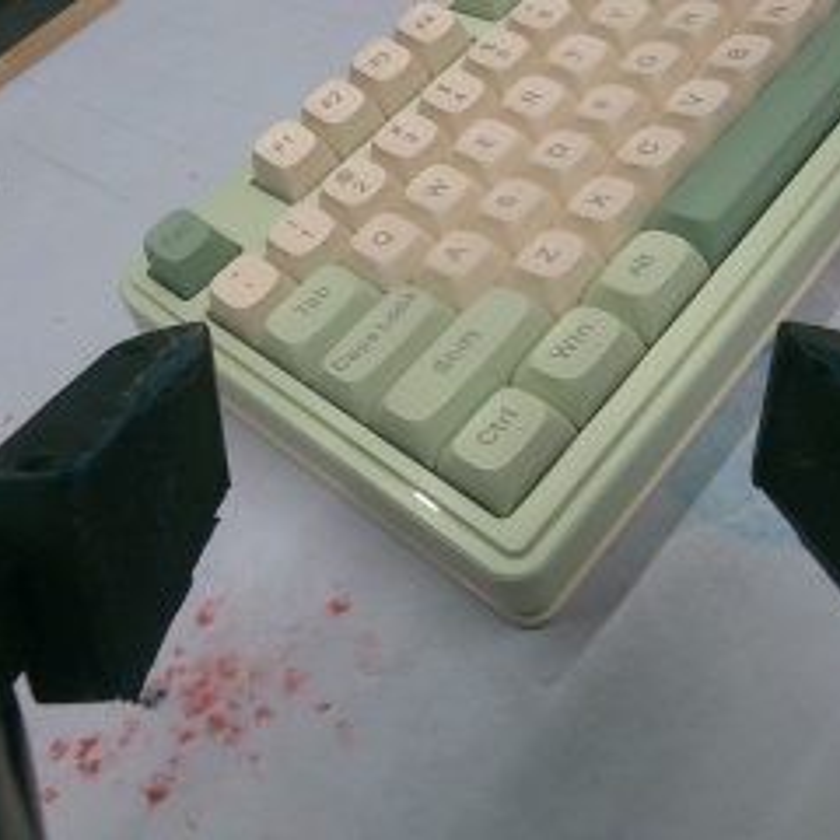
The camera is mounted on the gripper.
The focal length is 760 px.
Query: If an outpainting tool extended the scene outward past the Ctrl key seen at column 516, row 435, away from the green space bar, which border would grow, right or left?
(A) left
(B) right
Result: A
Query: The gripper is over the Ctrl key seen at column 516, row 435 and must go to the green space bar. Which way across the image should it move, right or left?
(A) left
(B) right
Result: B
